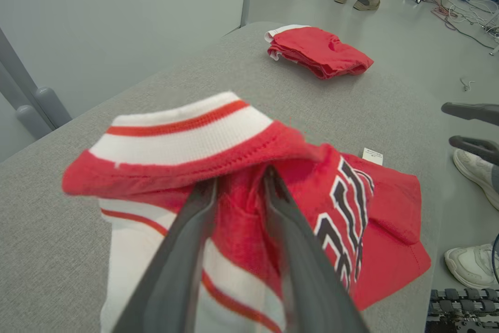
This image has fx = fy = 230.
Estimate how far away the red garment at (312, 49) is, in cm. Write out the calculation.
True span: about 16.0 cm
Opposite edges: (278, 33), (361, 73)
Span in pixels = sqrt((361 - 278)^2 + (73 - 33)^2) = 92 px
Distance from the camera = focal length * true span / span in pixels = 230 * 16.0 / 92 = 40.0 cm
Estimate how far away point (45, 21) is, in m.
0.421
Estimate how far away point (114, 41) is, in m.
0.572
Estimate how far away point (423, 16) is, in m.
1.899
